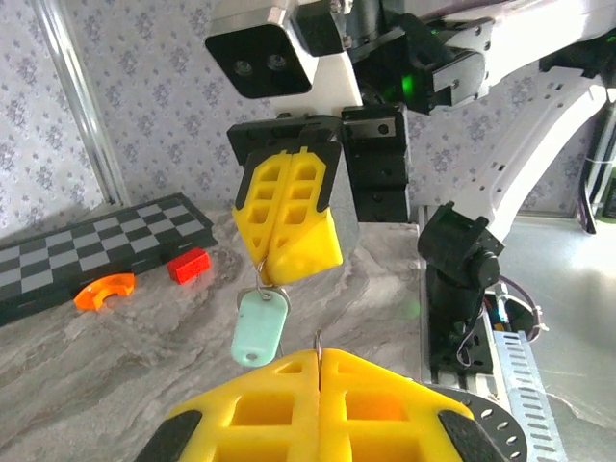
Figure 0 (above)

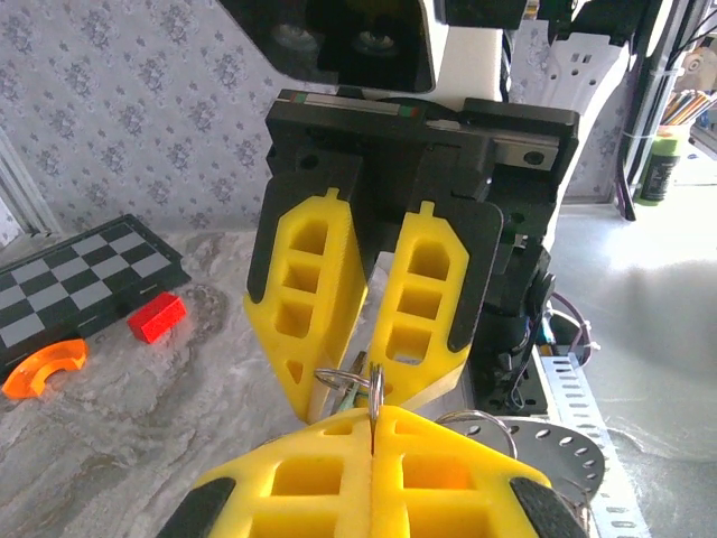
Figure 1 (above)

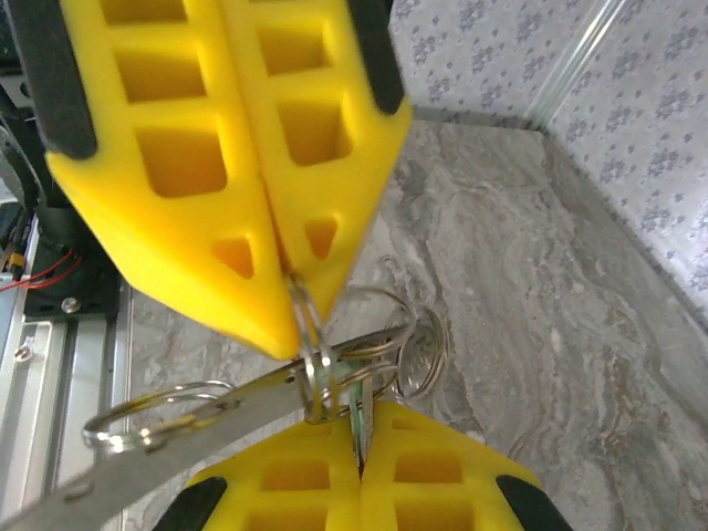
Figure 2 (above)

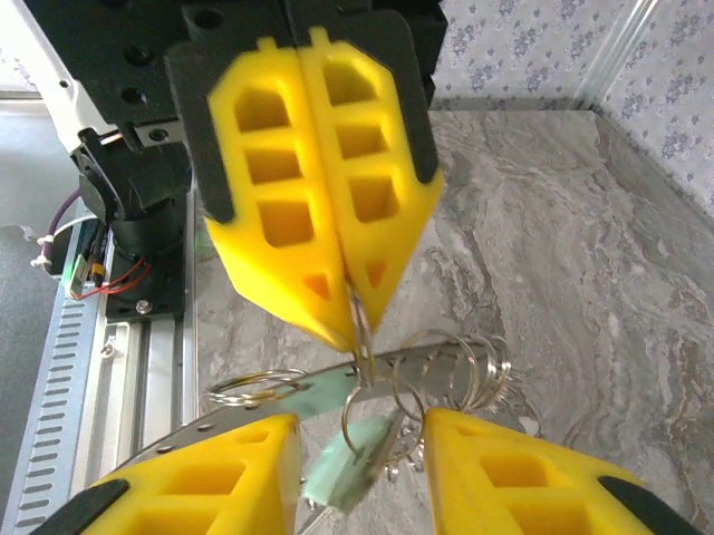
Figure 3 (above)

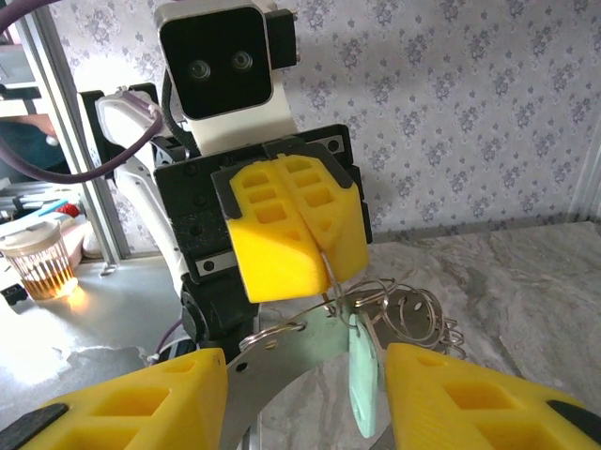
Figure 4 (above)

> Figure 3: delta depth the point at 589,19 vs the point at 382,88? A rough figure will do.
636 millimetres
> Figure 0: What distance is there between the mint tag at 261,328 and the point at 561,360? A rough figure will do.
429 millimetres
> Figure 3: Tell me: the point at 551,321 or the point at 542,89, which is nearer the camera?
the point at 551,321
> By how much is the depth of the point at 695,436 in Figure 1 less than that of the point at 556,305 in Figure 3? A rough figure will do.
95 millimetres
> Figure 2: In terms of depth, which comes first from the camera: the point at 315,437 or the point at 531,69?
the point at 315,437
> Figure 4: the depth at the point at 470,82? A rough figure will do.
671 millimetres
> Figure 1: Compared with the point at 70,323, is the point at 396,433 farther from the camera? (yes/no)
no
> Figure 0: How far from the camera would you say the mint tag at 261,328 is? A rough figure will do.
166 millimetres
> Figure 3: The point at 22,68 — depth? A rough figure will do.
591 millimetres
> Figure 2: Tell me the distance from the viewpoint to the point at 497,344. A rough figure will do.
476 millimetres
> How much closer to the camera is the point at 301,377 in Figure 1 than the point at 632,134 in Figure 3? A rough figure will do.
654 millimetres
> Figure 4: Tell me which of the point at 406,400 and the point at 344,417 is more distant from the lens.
the point at 344,417
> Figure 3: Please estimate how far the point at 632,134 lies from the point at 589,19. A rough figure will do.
212 millimetres
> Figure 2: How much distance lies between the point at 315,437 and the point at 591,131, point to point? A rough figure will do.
871 millimetres
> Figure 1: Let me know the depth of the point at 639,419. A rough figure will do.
418 millimetres
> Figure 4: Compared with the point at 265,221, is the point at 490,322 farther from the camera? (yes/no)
yes
